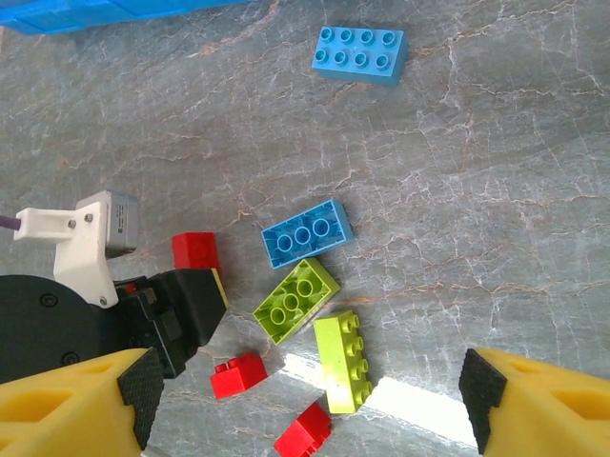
**If this photo were flipped upside down, would the blue lego located at x=350, y=54 appear below the green lego located at x=308, y=288?**
yes

**If the red lego located at x=242, y=371 started tipping sideways toward the blue lego located at x=350, y=54, which side of the red lego located at x=242, y=371, left or right as the camera sees it, would need a brace?**
right

**From the camera's view, to catch the red lego located at x=242, y=371 before it topples sideways into the blue lego located at x=350, y=54, put the support on its left or right side?**
right

